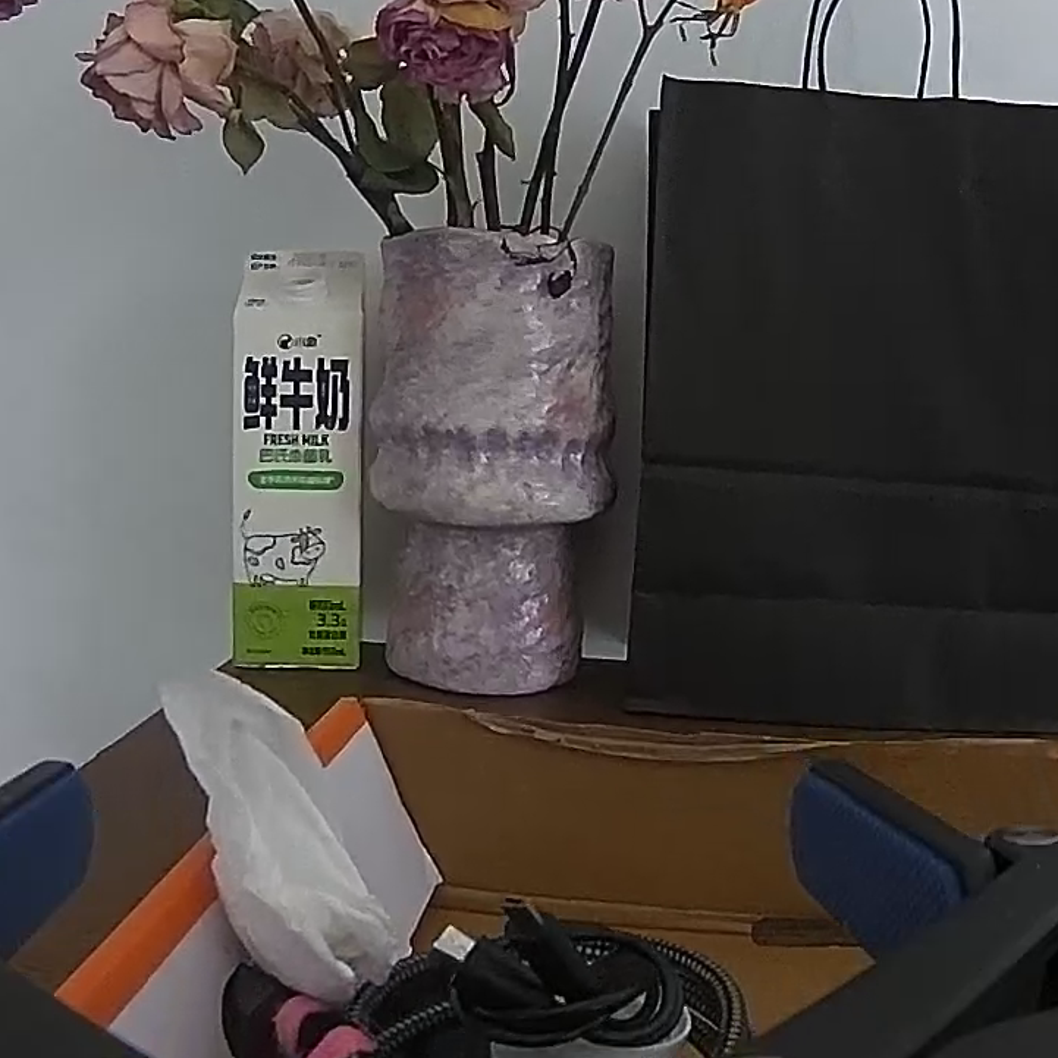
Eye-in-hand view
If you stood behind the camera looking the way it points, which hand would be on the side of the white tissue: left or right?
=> left
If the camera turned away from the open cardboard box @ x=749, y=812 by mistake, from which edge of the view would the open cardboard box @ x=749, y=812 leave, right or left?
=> right
